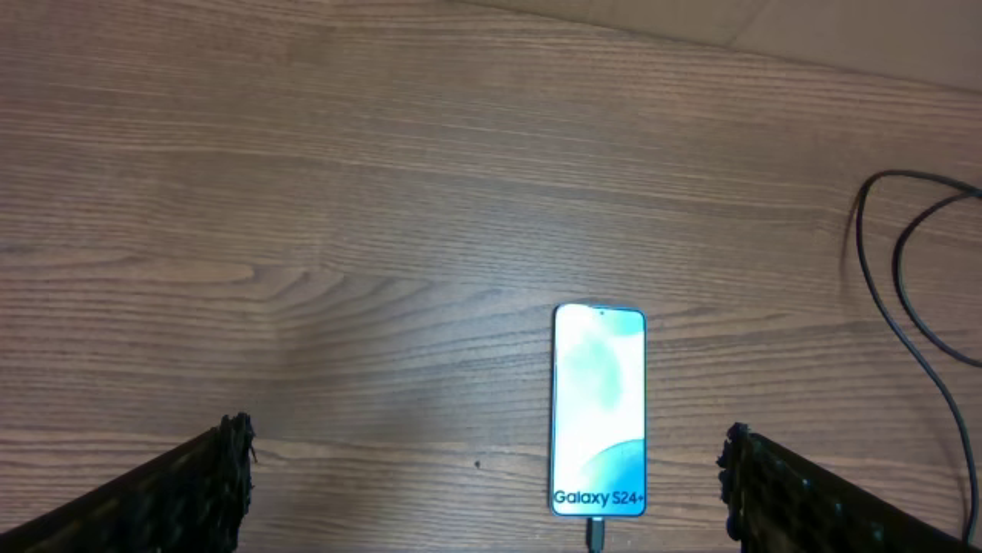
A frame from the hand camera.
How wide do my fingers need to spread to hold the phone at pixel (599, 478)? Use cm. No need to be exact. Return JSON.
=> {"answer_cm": 7}
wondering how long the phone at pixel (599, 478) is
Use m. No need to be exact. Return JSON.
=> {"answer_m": 0.16}
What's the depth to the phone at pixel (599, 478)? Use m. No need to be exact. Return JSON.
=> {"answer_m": 0.37}
